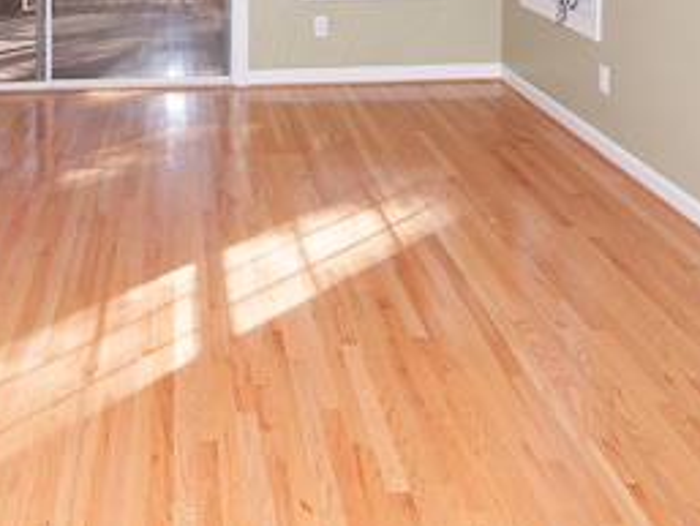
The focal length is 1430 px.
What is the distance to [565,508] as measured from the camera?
2983mm

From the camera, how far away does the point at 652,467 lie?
319 centimetres

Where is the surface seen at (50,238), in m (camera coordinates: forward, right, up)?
(4.85, -1.03, 0.08)

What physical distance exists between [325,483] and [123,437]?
1.66 feet

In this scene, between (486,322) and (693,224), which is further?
(693,224)

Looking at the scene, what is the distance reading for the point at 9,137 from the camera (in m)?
6.51

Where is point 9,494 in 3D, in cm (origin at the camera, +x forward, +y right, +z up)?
(296, -70, -48)

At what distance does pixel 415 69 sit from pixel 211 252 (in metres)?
3.58

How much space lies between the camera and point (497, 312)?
165 inches

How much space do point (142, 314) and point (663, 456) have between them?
1.55 metres

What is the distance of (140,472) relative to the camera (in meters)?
3.08

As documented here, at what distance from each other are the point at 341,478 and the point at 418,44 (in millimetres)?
5233

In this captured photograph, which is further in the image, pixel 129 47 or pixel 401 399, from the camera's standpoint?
pixel 129 47

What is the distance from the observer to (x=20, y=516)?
9.39 feet

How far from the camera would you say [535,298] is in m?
4.32

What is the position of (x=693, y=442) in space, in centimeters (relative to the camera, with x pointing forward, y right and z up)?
(332, 75, -39)

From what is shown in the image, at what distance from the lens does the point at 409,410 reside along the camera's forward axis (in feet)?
11.4

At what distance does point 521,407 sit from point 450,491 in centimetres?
52

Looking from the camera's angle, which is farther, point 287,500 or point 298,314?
point 298,314

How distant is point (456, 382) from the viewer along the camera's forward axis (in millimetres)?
3648

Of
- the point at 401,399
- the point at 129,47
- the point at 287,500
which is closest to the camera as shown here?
the point at 287,500

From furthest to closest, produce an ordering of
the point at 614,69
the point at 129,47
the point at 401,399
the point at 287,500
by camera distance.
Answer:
the point at 129,47 → the point at 614,69 → the point at 401,399 → the point at 287,500

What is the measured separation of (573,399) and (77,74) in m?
4.99
